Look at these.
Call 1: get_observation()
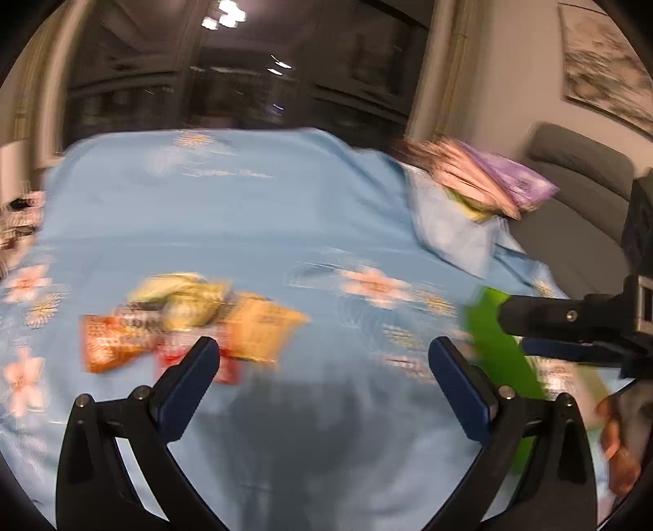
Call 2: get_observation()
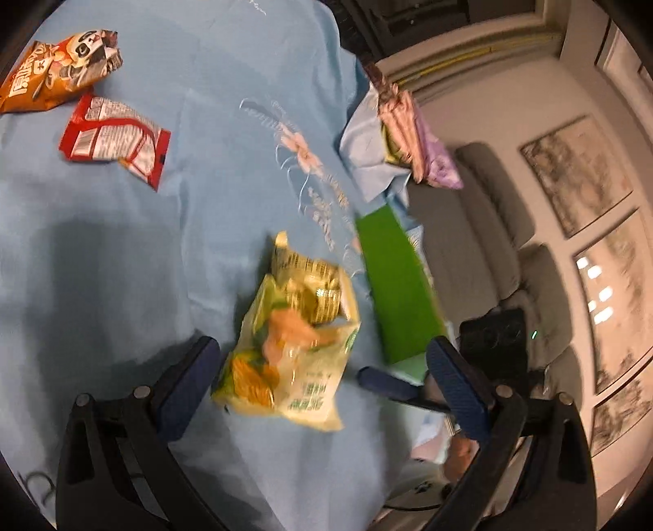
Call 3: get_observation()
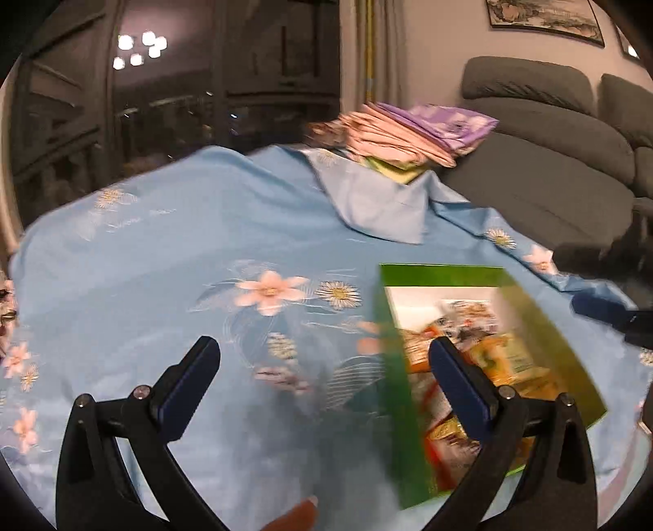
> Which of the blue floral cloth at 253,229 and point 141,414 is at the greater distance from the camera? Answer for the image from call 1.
The blue floral cloth at 253,229 is farther.
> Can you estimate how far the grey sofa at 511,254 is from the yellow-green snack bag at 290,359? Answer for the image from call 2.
114.6 cm
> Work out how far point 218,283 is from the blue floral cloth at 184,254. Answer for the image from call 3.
~14.3 cm
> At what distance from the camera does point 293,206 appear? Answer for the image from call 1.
Roughly 50.3 cm.
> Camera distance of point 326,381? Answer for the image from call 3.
Looks like 23.5 cm.
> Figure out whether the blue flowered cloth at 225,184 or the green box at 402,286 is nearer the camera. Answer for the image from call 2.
The blue flowered cloth is in front.
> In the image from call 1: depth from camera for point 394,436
It's about 17.3 cm away.
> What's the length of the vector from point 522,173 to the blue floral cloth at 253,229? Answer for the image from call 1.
About 89.8 cm apart.
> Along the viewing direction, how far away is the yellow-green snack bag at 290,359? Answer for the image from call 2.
Roughly 11.8 cm from the viewpoint.
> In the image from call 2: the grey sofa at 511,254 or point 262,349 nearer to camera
Point 262,349 is closer to the camera.
